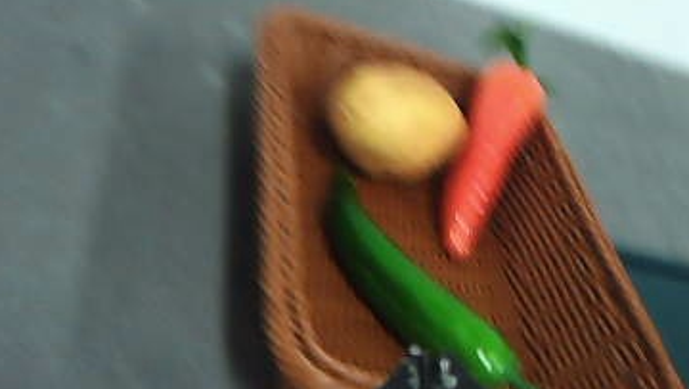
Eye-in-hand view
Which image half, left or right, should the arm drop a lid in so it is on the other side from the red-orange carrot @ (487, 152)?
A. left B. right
A
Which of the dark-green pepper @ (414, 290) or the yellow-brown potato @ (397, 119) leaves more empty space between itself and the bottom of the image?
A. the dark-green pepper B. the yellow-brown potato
B
